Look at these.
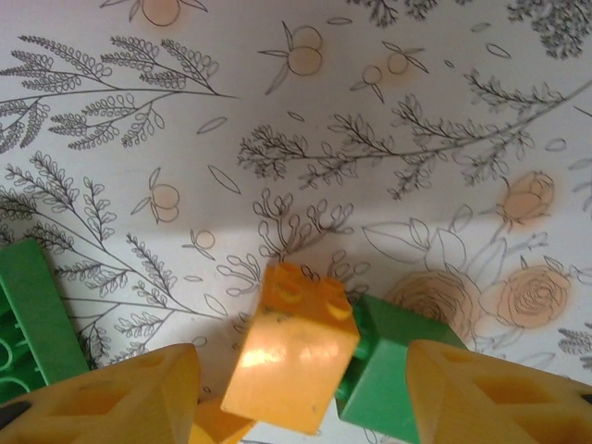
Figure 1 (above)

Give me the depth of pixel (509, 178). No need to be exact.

0.13 metres

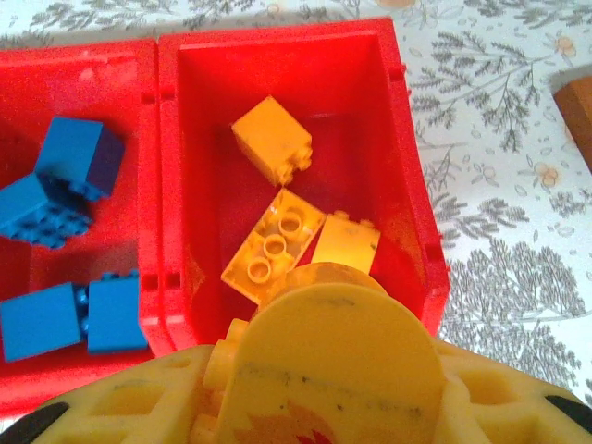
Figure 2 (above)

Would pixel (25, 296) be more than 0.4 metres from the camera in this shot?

No

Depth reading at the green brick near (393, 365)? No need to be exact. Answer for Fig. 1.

0.11 metres

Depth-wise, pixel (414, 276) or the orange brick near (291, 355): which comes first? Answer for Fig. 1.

The orange brick near (291, 355)

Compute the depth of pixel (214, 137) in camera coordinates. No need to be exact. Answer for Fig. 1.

0.12 metres

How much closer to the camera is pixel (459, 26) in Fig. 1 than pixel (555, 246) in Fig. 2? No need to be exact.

0.12 metres

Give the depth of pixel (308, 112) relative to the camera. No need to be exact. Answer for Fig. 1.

0.12 metres

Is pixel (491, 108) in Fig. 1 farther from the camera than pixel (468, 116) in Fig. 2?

No

